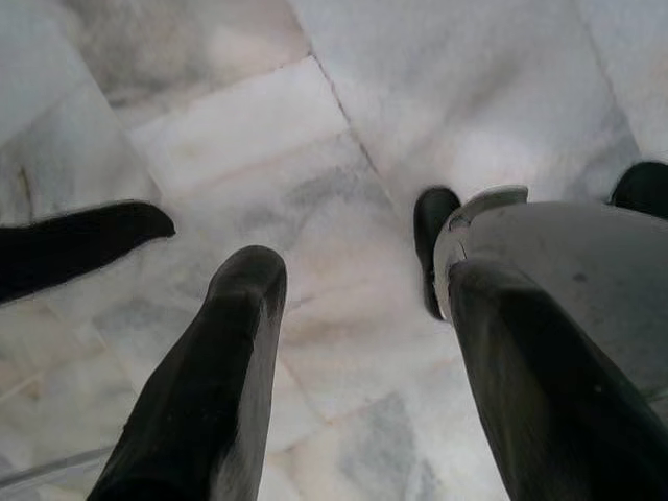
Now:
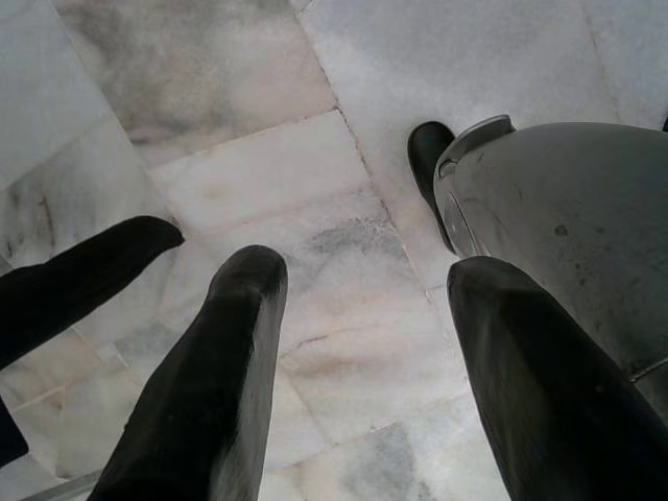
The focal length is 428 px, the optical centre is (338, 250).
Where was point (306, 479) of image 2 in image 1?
[299, 466]
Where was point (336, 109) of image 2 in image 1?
[310, 55]
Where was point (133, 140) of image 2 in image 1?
[111, 102]
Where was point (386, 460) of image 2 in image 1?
[384, 437]
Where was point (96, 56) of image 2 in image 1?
[75, 21]
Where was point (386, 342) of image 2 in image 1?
[376, 301]
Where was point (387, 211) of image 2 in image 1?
[368, 156]
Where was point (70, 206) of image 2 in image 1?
[49, 176]
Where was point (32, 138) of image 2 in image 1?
[12, 108]
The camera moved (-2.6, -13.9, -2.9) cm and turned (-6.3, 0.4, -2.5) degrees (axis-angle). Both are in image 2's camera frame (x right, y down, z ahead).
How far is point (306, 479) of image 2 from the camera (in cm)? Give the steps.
In image 1: (299, 466)
Lens distortion: small
Corrected for the turn = (299, 466) rotated by (6.3, -0.4, 2.5) degrees = (290, 408)
Shift in y = 408 - 479 = -71 px
Pixels from centre = 408 - 250 = 158 px
Depth = (focal length * move down - pixels from centre * move ahead) / shift = (428 * (-13.9) - 158 * (-2.9)) / (-71) = (-5949.2 - (-458.2)) / (-71) = -5491 / (-71) = 77.3 cm
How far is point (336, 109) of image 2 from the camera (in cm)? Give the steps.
In image 1: (310, 55)
Lens distortion: small
Corrected for the turn = (310, 55) rotated by (6.3, -0.4, 2.5) degrees = (315, -6)
Shift in y = -6 - 109 = -115 px
Pixels from centre = -6 - 250 = -256 px
Depth = (focal length * move down - pixels from centre * move ahead) / shift = (428 * (-13.9) - (-256) * (-2.9)) / (-115) = (-5949.2 - 742.4) / (-115) = -6691.6 / (-115) = 58.2 cm
